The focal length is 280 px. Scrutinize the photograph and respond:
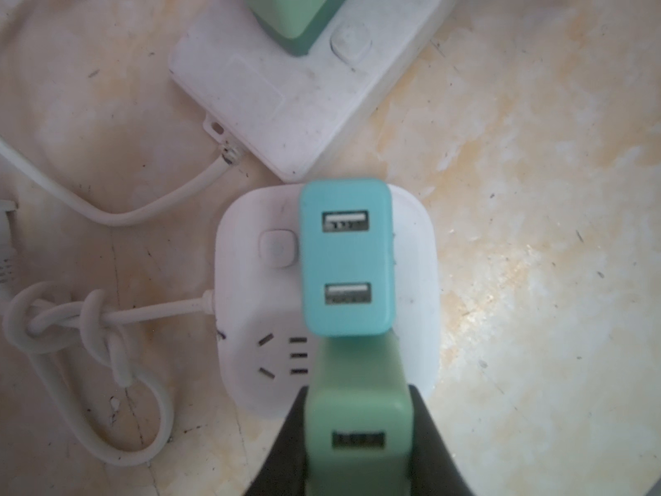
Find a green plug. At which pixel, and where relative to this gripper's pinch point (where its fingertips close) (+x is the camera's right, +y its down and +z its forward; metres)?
(356, 423), offset (-0.003, -0.014, -0.033)

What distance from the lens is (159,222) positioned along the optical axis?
0.16 meters

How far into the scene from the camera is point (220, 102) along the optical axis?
0.418ft

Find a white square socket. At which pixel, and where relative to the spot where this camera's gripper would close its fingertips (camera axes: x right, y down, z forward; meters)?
(246, 265), offset (-0.045, -0.043, 0.033)

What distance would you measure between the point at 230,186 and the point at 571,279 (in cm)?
18.8

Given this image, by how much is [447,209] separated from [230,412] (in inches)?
6.14

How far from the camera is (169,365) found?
16.3cm

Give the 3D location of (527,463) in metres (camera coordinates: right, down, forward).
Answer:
(0.105, 0.108, 0.140)

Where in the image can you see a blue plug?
(346,261)

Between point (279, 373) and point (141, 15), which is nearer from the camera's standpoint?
point (279, 373)

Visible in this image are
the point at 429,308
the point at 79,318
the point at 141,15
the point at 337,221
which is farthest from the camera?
the point at 141,15

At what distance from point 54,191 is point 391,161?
185 millimetres

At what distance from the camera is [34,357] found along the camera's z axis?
171mm

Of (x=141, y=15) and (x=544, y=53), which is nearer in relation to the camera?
(x=544, y=53)

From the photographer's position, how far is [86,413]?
17.0cm

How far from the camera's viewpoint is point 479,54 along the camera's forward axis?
13.9 centimetres

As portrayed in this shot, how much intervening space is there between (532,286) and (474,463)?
0.09m

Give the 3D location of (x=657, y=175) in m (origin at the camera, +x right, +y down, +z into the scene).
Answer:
(0.171, -0.035, 0.129)

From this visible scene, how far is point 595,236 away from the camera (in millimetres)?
133

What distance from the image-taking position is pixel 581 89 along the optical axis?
5.24 inches
